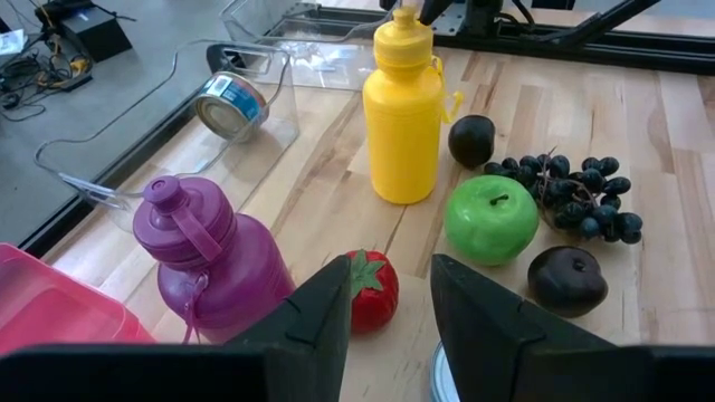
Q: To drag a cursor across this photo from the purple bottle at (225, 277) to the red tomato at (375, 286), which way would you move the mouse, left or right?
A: right
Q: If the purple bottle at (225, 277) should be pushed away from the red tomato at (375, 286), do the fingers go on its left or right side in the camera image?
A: right
